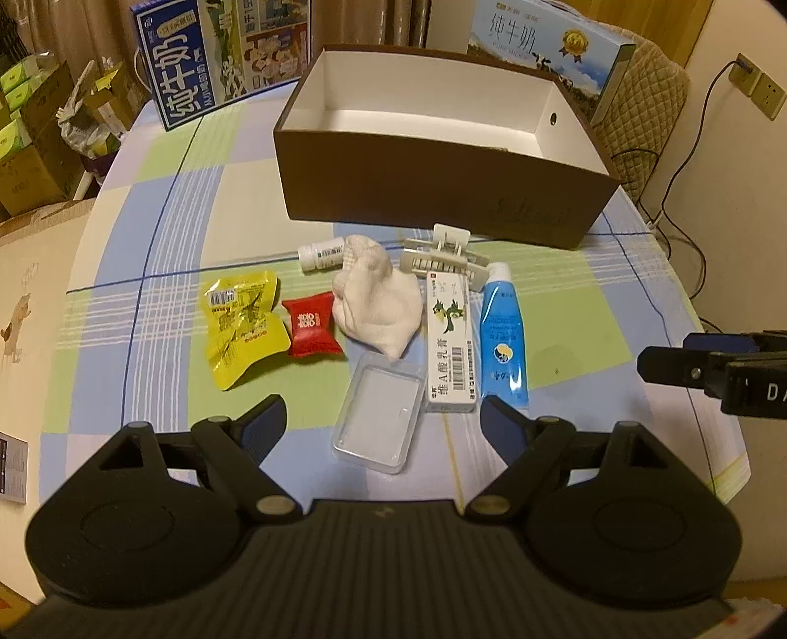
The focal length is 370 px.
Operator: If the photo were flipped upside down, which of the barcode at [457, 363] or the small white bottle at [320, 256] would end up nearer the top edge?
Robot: the barcode
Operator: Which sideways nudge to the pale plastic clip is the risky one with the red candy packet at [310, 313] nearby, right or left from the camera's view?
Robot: left
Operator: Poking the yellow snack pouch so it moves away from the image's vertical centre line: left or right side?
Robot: right
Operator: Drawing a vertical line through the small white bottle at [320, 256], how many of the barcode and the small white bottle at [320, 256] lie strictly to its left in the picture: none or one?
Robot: none
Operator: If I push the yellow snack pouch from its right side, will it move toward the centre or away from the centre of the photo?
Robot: away from the centre
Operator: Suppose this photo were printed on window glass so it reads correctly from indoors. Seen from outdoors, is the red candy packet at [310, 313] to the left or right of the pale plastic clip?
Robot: right
